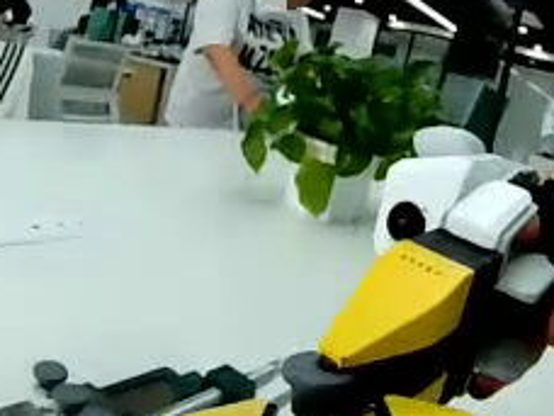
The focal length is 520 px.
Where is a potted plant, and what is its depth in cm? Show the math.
Pixel: (341, 115)
Edge pixels: (327, 212), (352, 56)
Span in pixels = √((352 − 327)² + (212 − 56)²) = 158 px
Real span ≈ 24.7 cm
Depth = focal length × real span ÷ span in pixels = 520 × 24.7 ÷ 158 = 81.3 cm
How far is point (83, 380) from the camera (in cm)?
31.3
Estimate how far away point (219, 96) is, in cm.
160.0
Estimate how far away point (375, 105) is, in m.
0.778
